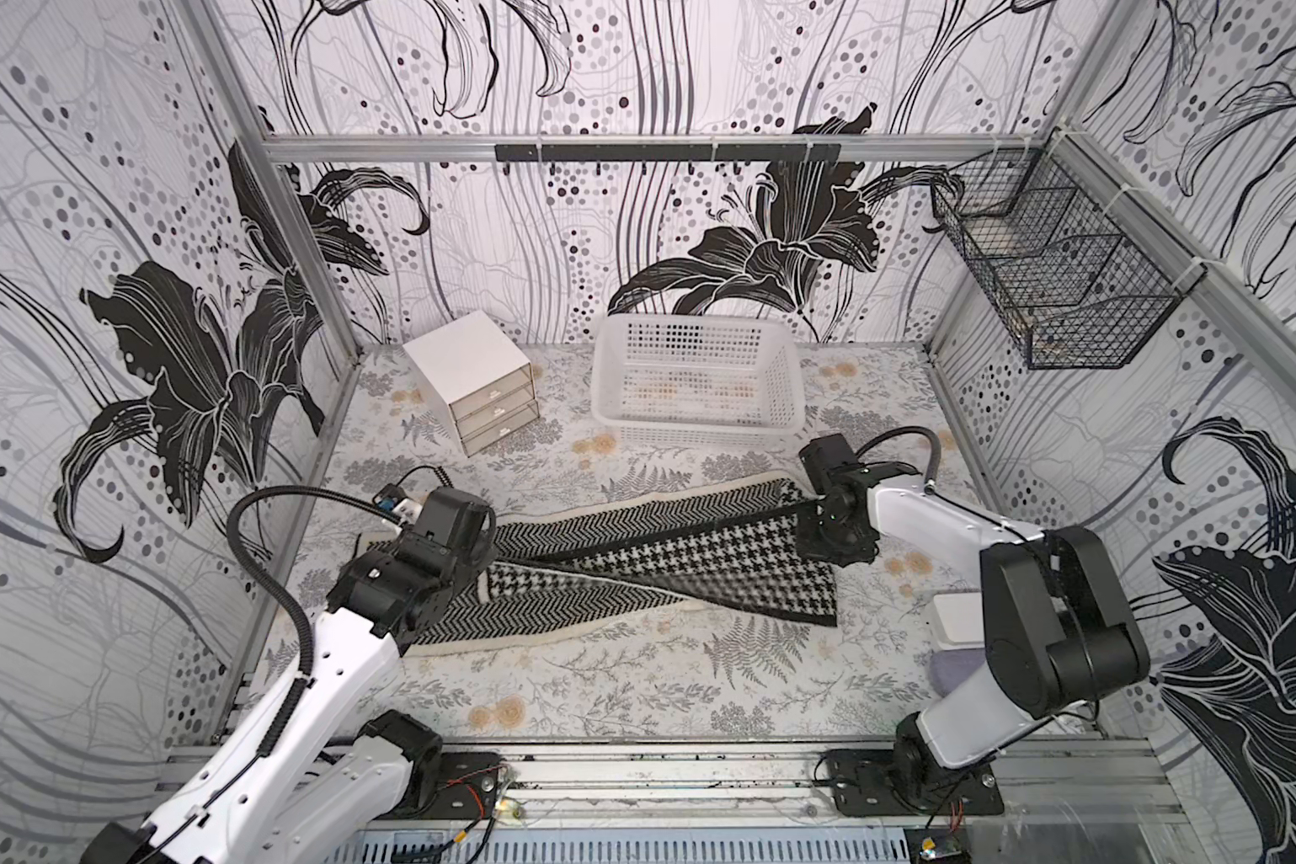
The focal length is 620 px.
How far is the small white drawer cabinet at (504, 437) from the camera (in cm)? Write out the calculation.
Edges: (467, 457), (540, 417)
Actual size ≈ 14.9 cm
Apparent size = √((540 - 467)² + (457 - 417)²) = 83 px
Depth = focal length × actual size / apparent size = 620 × 14.9 / 83 = 111.3 cm
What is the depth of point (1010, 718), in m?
0.523
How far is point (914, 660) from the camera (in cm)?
84.8
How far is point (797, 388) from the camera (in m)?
1.042
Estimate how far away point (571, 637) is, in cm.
86.4
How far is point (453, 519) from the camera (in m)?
0.581
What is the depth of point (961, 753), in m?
0.607
